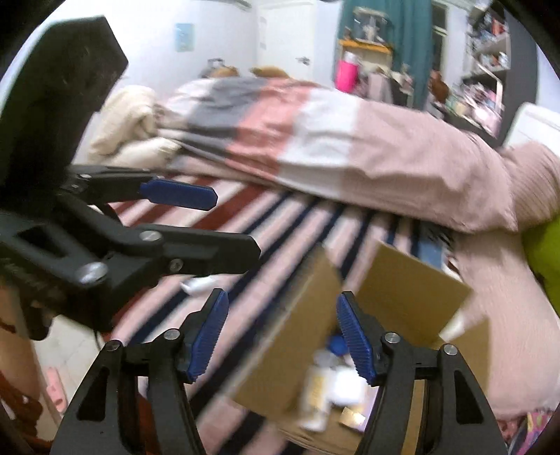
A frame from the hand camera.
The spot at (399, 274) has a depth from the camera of 7 inches.
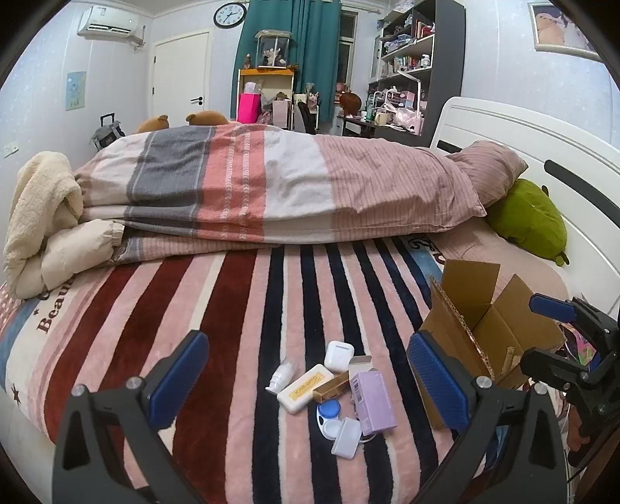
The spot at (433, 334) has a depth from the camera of 11 inches.
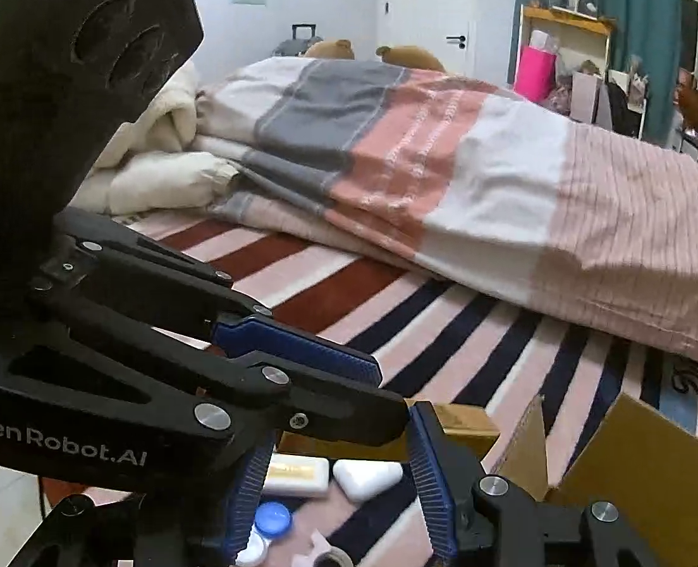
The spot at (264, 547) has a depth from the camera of 9 inches.
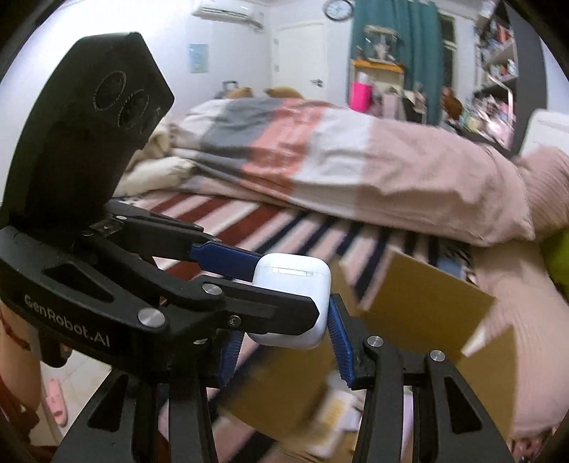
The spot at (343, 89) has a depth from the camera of 91 inches.
